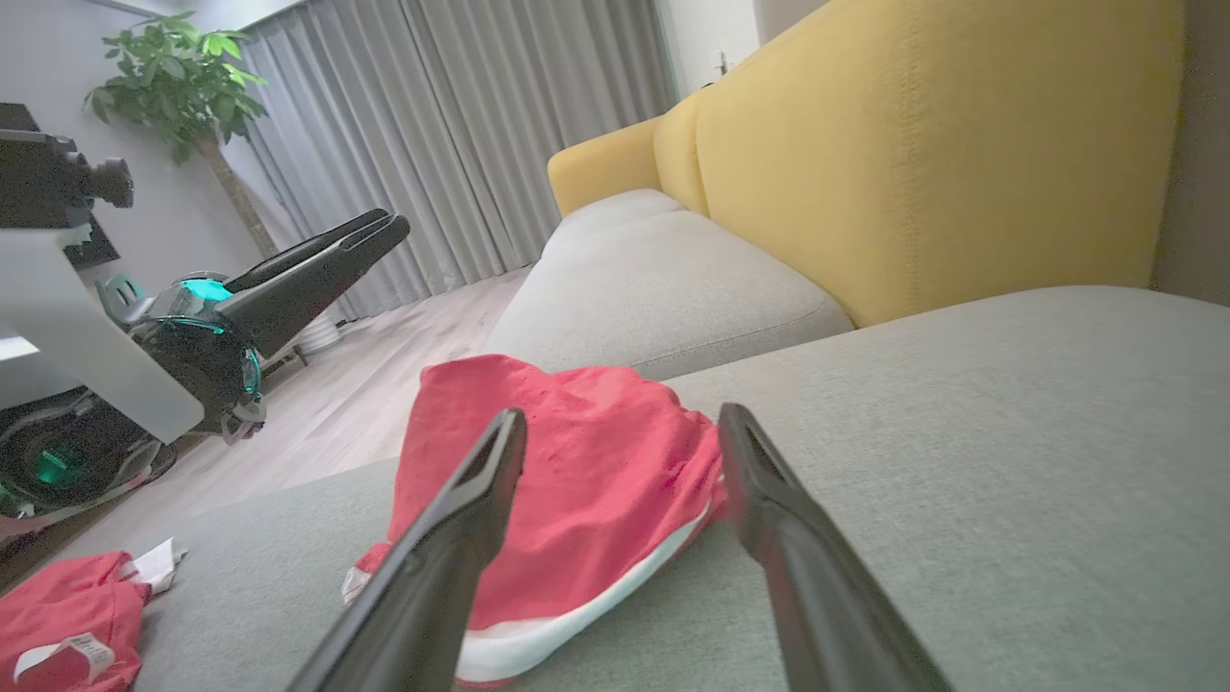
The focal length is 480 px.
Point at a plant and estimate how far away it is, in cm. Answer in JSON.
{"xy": [173, 68], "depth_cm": 221.3}
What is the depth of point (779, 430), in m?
0.307
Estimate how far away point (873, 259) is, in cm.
54.7
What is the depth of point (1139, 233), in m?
0.467
